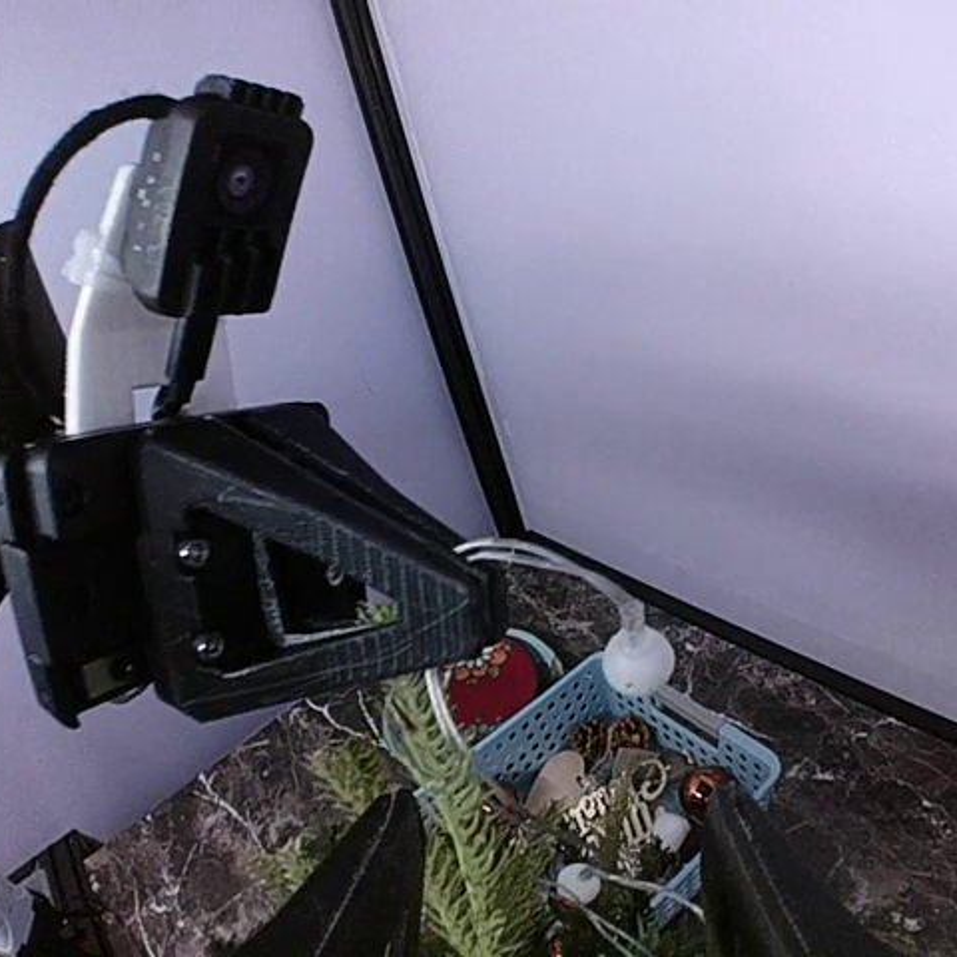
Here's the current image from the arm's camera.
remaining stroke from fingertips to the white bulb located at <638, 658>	1.9 in
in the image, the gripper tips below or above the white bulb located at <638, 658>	below
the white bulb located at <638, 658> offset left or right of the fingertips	0.6 in to the right
